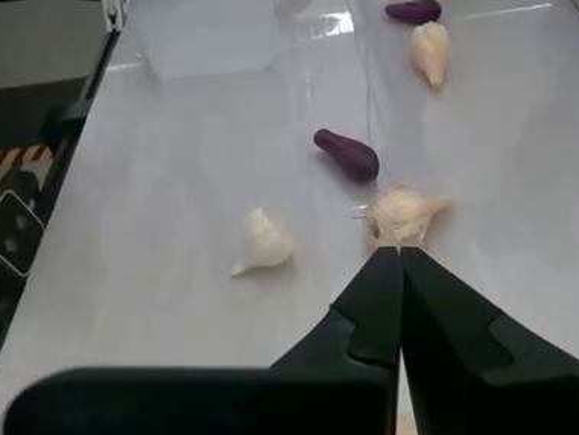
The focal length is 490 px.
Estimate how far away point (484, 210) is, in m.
0.33
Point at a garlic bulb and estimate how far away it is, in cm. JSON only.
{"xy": [403, 213], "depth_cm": 28.4}
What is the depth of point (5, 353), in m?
0.27
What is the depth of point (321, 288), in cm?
29.3
